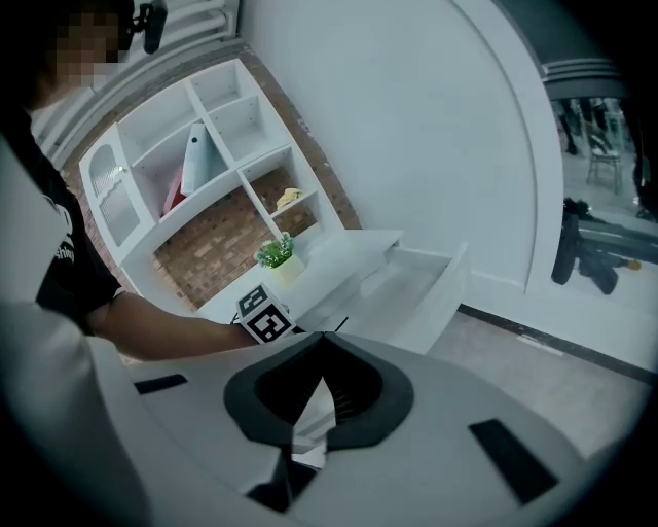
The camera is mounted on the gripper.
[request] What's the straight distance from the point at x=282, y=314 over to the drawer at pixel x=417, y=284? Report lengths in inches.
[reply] 15.0
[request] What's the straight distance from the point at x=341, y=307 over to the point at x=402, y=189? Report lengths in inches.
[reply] 24.4
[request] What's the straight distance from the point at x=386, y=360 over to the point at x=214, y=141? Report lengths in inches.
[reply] 34.2
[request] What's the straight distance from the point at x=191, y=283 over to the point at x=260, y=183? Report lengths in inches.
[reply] 29.3
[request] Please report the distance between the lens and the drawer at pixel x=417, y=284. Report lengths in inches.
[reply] 16.2
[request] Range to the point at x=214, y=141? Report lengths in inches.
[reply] 19.4
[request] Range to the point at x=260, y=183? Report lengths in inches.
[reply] 33.7
